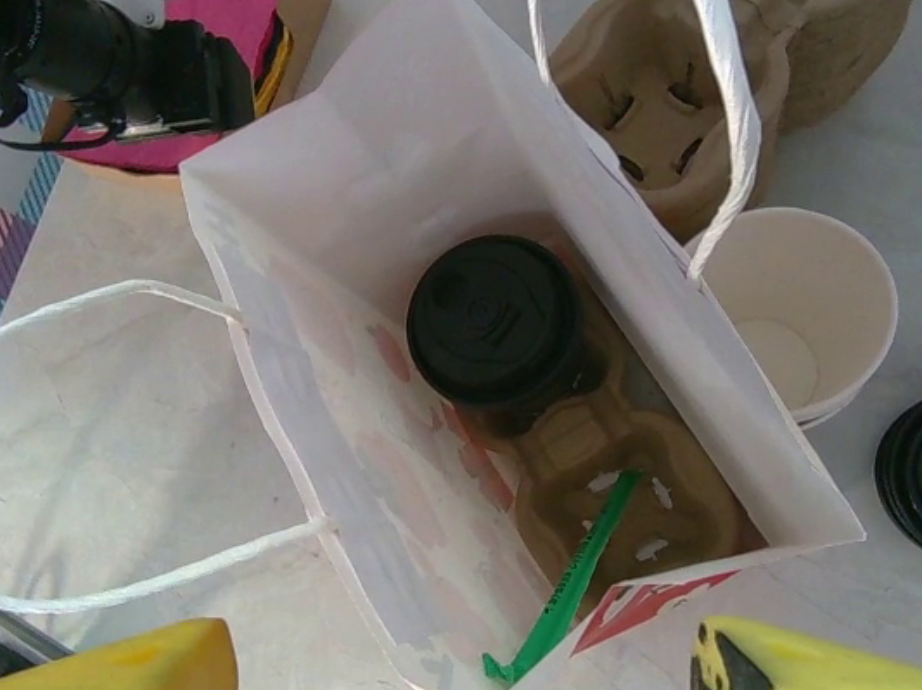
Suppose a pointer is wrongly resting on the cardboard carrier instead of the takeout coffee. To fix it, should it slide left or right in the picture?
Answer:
Left
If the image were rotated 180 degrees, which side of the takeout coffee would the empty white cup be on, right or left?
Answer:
Left
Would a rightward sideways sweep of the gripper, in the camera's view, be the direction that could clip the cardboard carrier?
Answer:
Yes
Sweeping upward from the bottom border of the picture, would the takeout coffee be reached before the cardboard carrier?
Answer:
No
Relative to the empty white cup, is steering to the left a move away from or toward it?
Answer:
Away from
